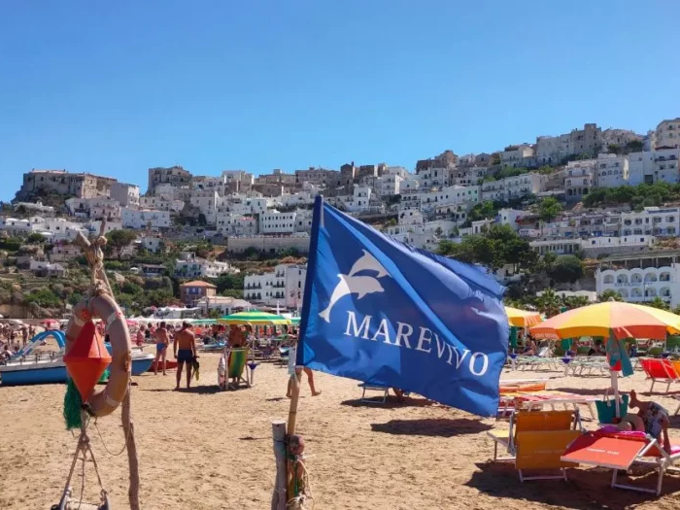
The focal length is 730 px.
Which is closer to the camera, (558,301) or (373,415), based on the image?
(373,415)

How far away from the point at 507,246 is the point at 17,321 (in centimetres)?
5165

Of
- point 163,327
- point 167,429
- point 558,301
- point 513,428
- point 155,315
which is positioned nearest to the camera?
point 513,428

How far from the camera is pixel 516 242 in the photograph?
79556 mm

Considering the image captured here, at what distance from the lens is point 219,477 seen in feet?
23.8

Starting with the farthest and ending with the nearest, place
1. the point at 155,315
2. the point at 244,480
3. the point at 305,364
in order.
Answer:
the point at 155,315 > the point at 244,480 > the point at 305,364

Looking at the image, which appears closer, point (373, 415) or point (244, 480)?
point (244, 480)

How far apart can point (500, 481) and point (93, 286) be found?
4.33 m

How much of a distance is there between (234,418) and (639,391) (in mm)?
8371

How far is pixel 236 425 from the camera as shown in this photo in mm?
10541

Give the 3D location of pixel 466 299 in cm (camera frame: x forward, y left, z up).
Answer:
(541, -94, -33)

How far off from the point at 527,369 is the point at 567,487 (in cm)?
1570

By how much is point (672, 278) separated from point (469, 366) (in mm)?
61020

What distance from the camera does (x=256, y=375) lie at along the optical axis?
1920 centimetres

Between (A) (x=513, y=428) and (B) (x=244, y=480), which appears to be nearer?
(B) (x=244, y=480)

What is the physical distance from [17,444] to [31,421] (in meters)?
2.19

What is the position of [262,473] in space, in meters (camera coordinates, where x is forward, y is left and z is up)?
(7.44, 0.79, -2.22)

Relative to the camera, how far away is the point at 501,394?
10.4 meters

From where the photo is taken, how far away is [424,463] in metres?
7.90

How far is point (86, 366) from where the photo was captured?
4933 mm

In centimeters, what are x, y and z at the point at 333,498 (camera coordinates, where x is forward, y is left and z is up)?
(646, 6, -215)

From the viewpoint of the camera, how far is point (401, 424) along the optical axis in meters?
10.5

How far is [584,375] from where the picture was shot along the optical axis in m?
19.1
